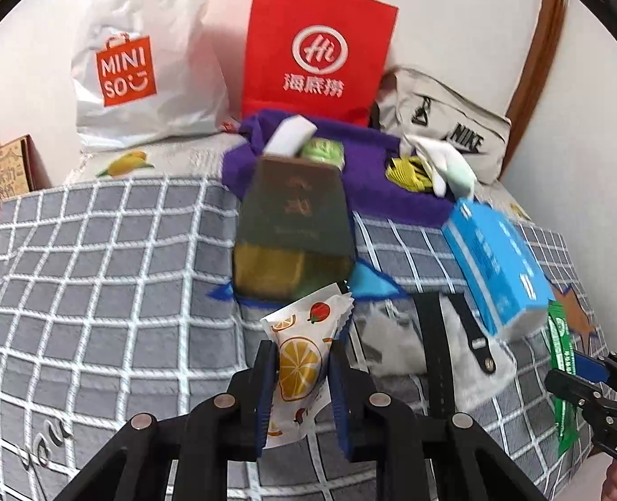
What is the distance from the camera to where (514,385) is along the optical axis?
185 mm

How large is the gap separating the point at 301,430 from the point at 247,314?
10.7 cm

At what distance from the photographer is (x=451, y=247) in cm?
30.2

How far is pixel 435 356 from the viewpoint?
17.6 centimetres

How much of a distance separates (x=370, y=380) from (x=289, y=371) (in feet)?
0.12

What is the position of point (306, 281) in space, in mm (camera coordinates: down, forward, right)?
(21, 188, -1)

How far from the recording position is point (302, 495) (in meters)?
0.11

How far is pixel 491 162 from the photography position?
0.49 metres

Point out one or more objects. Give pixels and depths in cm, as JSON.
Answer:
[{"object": "green packet", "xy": [325, 152], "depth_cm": 33.9}, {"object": "white sponge", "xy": [289, 137], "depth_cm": 28.8}, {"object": "purple towel", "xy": [376, 188], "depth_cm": 28.7}, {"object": "dark box", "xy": [296, 232], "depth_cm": 17.4}, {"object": "grey Nike bag", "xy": [452, 130], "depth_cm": 44.3}, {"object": "blue tissue pack", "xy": [496, 259], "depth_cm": 22.4}]

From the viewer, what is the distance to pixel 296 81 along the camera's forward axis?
1.268 feet

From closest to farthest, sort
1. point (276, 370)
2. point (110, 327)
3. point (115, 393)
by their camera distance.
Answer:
1. point (276, 370)
2. point (115, 393)
3. point (110, 327)

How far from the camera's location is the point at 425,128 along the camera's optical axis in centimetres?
44.4

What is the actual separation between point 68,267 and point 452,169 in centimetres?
45.7

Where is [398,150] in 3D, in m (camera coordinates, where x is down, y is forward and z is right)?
(-0.180, 0.448, 0.160)

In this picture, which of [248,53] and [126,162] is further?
[248,53]

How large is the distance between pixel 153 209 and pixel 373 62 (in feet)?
1.31

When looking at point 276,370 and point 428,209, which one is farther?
point 428,209

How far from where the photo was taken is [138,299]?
179 millimetres
